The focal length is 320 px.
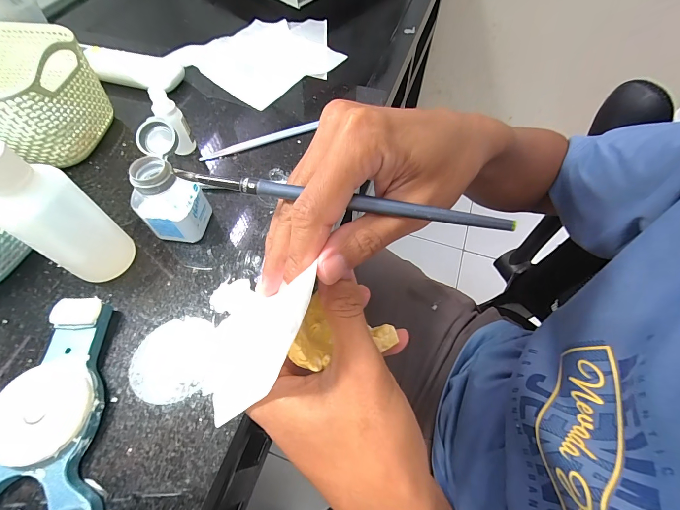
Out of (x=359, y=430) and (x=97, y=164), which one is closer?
(x=359, y=430)

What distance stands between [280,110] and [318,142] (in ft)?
0.81

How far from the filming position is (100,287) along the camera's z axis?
10.11 inches

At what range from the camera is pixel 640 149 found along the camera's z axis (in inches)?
9.98

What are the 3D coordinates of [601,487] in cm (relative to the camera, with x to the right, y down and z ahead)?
(16.2, 14.4, 19.8)

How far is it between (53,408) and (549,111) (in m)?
1.43

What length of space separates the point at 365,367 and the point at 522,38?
3.927 feet

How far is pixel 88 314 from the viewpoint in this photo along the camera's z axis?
228mm

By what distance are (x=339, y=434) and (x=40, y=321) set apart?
0.835 ft

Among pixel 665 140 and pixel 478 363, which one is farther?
pixel 478 363

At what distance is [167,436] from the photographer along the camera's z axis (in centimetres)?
20.6

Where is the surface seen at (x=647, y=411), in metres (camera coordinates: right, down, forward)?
(0.186, 0.095, 0.194)

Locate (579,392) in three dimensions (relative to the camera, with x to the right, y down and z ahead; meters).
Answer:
(0.191, 0.110, 0.255)

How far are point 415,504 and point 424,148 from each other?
147mm

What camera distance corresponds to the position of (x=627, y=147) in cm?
26.5

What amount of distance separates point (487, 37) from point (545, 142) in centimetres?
88.4

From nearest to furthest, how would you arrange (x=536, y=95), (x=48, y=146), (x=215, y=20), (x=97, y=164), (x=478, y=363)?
(x=48, y=146) < (x=97, y=164) < (x=478, y=363) < (x=215, y=20) < (x=536, y=95)

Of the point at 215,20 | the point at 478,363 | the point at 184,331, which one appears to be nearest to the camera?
the point at 184,331

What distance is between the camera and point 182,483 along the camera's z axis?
0.19m

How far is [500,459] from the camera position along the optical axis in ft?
1.03

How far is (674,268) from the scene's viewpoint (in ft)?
0.71

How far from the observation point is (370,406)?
0.13 metres

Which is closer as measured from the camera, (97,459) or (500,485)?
(97,459)
